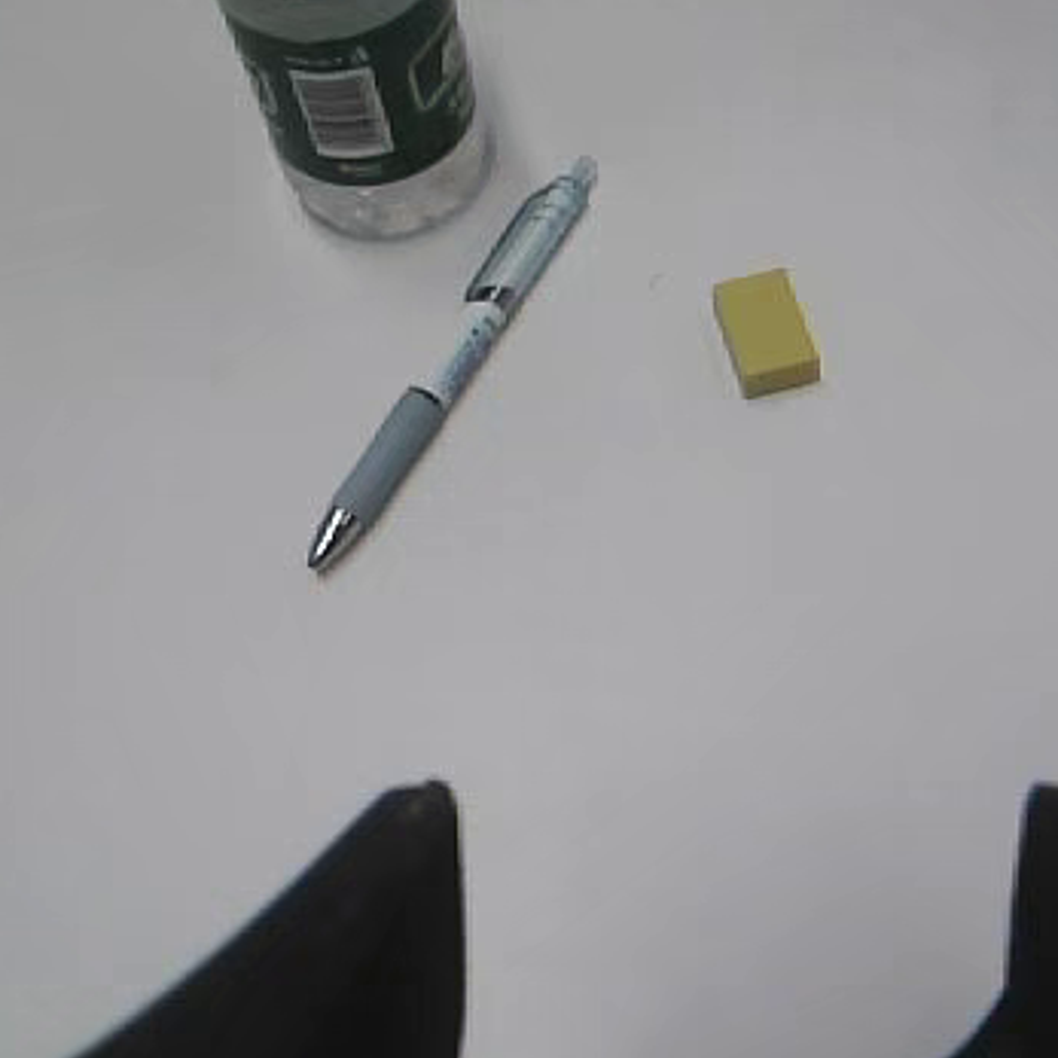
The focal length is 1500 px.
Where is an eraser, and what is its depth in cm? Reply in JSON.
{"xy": [763, 324], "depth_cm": 40.3}
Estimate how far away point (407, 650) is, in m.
0.37
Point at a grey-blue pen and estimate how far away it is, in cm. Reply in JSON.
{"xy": [547, 218], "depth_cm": 43.3}
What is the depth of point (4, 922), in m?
0.34
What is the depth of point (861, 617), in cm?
37.0
